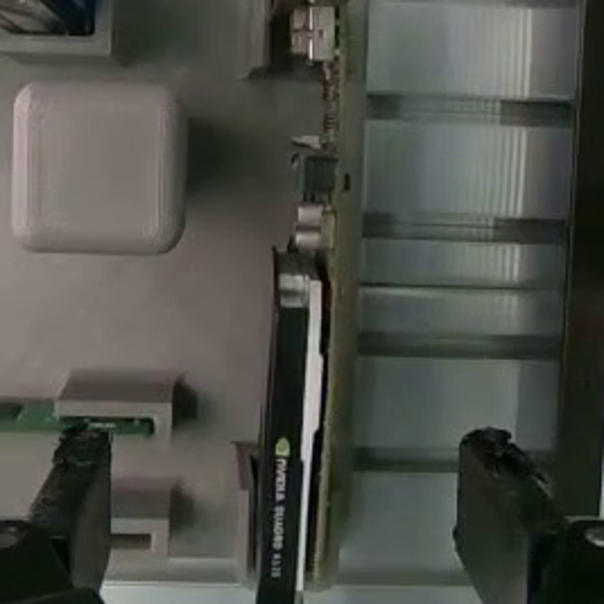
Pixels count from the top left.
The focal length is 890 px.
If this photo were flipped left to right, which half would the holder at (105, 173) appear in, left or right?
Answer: Right
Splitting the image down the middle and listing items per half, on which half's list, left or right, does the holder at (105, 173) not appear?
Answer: Right
